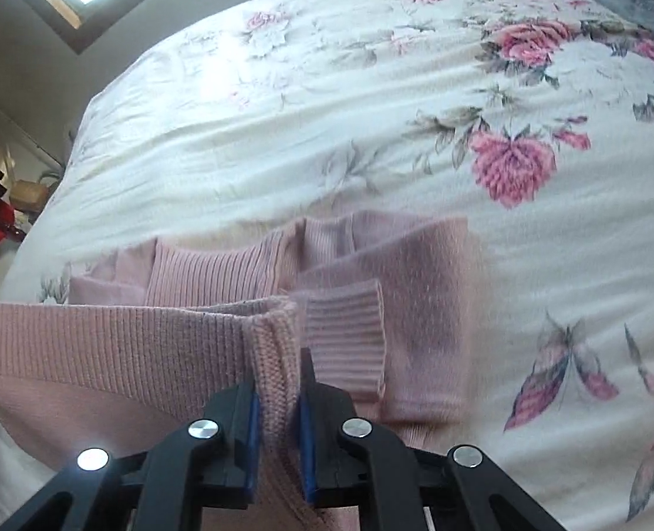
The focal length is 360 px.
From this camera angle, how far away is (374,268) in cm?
30.3

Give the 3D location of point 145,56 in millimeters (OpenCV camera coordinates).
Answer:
(-513, -624, 839)

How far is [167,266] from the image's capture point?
1.314ft

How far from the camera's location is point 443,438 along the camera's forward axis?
0.758 ft

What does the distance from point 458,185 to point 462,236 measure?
0.054m

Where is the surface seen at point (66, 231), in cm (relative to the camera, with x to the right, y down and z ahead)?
(-47.4, -6.4, 54.0)

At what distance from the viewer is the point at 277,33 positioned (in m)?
0.673

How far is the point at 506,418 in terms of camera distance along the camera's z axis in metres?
0.216

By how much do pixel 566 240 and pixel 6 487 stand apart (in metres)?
0.794

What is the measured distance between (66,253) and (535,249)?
2.167 ft

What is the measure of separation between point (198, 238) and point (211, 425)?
0.374 m

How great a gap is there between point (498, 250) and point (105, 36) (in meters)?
2.040

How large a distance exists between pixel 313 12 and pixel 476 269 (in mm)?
687

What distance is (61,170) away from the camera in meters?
2.088

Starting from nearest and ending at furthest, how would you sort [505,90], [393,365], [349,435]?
1. [349,435]
2. [393,365]
3. [505,90]

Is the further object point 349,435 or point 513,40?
point 513,40

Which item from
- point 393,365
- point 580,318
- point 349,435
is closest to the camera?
point 349,435

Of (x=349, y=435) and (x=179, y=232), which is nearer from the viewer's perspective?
(x=349, y=435)

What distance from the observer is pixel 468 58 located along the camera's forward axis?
0.386 metres

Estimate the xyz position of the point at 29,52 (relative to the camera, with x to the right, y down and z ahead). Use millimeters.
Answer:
(-1694, -1290, 1309)

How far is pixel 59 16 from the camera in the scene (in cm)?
118.4

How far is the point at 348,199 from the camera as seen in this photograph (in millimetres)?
355

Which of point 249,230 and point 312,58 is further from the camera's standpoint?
point 312,58
